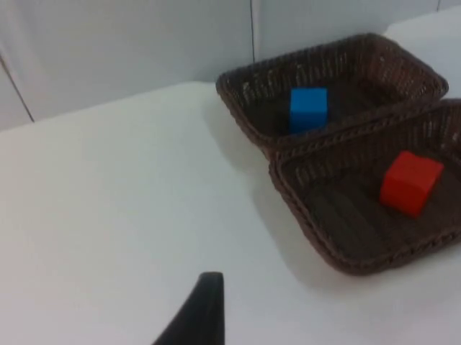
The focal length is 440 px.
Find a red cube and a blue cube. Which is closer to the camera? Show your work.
Red cube: at (412, 176), depth: about 50.2 cm
Blue cube: at (310, 102), depth: about 60.4 cm
Compare the depths: 50.2 < 60.4
Closer: red cube
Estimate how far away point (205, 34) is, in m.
0.745
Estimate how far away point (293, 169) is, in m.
0.550
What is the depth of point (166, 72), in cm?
76.3
